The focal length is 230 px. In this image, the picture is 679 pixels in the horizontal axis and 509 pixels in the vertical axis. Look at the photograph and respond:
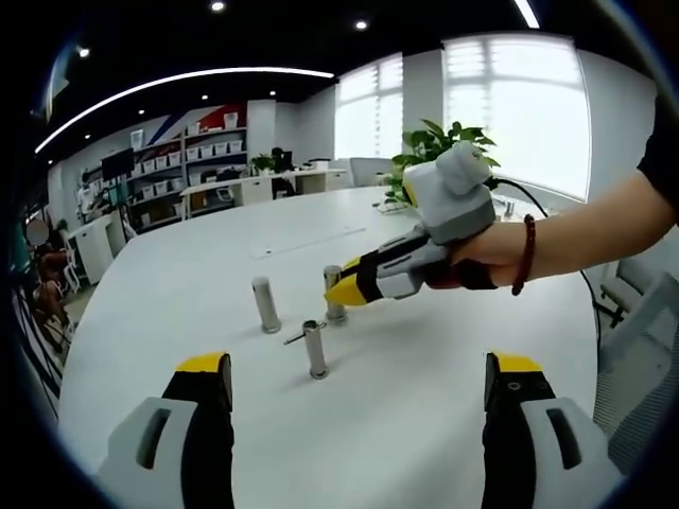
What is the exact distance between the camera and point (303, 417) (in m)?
0.149

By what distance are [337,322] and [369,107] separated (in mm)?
3978

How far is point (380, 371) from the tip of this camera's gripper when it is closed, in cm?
9.8

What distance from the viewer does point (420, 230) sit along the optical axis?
23.1 centimetres

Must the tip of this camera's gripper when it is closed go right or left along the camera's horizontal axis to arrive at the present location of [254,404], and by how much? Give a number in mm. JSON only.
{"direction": "left", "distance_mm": 91}

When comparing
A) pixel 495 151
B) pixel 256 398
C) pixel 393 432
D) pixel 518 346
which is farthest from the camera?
pixel 495 151

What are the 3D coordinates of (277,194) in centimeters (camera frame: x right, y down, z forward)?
(-139.5, -117.7, 387.2)

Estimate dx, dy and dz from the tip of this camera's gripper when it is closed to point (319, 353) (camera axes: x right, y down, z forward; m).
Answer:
(-0.032, 0.022, 0.062)

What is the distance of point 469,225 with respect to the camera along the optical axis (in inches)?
6.28

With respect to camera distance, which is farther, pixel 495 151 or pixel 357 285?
pixel 495 151

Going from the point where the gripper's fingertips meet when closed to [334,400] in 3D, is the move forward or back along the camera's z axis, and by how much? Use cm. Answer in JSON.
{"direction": "forward", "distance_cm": 5.1}

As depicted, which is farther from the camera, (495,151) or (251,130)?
(251,130)

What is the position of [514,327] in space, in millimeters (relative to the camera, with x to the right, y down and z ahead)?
(214, 92, 234)

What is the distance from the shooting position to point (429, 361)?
205mm

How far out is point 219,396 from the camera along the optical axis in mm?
64

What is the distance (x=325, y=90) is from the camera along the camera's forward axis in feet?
12.874

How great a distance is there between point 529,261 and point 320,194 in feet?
3.423

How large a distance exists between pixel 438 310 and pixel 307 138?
5634 mm

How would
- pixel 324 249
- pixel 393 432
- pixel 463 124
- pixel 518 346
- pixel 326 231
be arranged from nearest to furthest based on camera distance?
pixel 393 432 → pixel 518 346 → pixel 324 249 → pixel 326 231 → pixel 463 124

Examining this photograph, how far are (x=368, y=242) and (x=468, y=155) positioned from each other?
367 millimetres

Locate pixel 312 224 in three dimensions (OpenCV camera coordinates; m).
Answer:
(-0.115, -0.097, 0.625)

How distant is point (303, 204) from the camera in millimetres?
883

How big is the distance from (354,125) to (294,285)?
13.426ft

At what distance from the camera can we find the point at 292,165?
3.499 meters

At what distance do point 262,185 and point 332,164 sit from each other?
2.000m

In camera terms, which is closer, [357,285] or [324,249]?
[357,285]

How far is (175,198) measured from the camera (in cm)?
353.5
